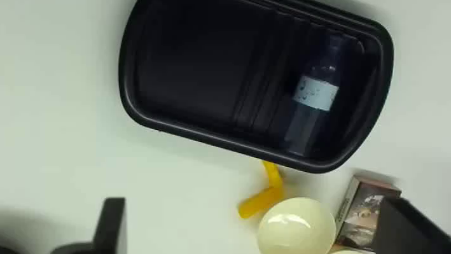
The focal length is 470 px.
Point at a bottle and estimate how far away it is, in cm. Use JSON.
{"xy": [319, 83], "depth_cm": 43.2}
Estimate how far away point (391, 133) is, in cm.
48.8
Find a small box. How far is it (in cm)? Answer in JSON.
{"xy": [356, 221], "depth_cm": 49.5}
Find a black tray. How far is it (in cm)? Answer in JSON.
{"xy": [223, 36], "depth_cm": 44.8}
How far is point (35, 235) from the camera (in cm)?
50.2
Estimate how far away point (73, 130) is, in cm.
46.9
